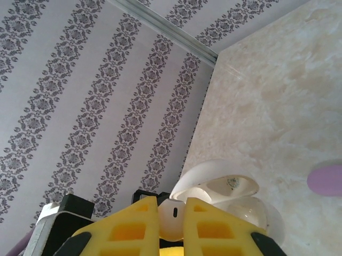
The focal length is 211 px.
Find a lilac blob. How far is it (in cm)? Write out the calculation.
Position in the image: (326, 180)
Endpoints: (324, 167), (324, 195)
Apparent size = 195 - 167 = 28 px
True size ≈ 4.2 cm
Distance from the camera = focal length * true size / apparent size = 211 * 4.2 / 28 = 31.7 cm
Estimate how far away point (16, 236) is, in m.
0.570
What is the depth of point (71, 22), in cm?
64.8
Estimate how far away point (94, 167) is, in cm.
66.4
